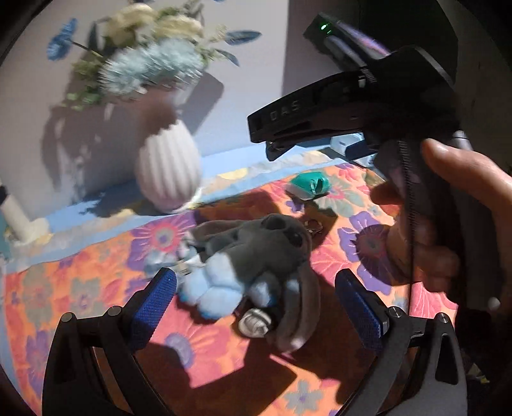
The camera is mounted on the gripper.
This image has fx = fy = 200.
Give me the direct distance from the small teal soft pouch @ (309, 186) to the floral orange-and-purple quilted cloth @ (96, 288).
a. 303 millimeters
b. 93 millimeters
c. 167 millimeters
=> a
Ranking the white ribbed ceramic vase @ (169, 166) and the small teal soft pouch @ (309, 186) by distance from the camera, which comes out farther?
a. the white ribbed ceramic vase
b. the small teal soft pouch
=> b
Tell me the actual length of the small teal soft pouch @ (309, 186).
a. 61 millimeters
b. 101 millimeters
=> a
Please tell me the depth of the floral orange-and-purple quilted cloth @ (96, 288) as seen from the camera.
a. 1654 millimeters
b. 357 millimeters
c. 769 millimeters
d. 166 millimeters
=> d
